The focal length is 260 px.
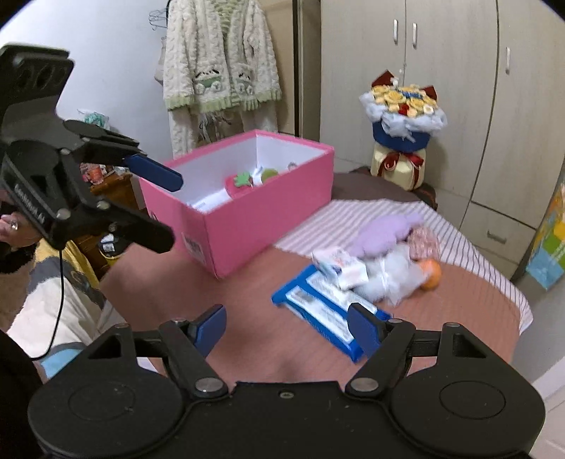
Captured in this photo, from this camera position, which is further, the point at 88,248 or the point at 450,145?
the point at 88,248

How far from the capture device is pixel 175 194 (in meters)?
0.456

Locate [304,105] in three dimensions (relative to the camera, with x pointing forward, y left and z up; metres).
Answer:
(1.185, -0.095, 0.725)

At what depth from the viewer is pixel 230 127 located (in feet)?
4.829

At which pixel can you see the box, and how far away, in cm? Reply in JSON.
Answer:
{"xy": [261, 212], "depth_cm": 35.8}

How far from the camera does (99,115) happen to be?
3.364 feet

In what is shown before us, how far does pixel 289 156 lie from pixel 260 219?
8.54 inches

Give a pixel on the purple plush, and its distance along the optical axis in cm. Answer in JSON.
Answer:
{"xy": [385, 230], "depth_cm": 33.3}

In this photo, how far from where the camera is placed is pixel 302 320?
30.4 centimetres

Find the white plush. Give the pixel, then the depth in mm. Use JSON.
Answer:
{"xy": [392, 275], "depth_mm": 296}

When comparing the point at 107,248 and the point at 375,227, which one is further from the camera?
the point at 107,248

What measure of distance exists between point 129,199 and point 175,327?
1344mm

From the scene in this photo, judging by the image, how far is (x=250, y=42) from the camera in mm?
925

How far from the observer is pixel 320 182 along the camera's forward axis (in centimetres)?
45.0

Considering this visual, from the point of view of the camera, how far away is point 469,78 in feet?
1.968

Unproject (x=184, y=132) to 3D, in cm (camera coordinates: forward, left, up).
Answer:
(102.6, 44.9, 51.9)

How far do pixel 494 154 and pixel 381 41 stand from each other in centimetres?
59.2

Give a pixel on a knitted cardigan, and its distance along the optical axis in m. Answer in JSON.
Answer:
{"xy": [219, 71], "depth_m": 0.903}

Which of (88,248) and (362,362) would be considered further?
(88,248)

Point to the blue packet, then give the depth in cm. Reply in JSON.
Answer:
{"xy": [318, 307], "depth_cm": 29.2}

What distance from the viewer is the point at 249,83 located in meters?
1.050

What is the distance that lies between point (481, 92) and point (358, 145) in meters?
0.578
